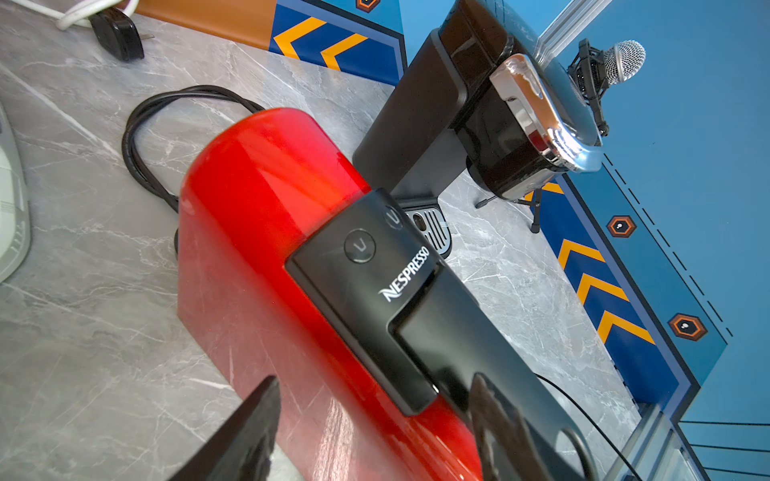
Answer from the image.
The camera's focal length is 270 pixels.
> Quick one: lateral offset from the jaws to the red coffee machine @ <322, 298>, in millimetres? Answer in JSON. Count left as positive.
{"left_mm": 20}
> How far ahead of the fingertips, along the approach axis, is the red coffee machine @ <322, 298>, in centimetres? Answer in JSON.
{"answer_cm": 1.6}
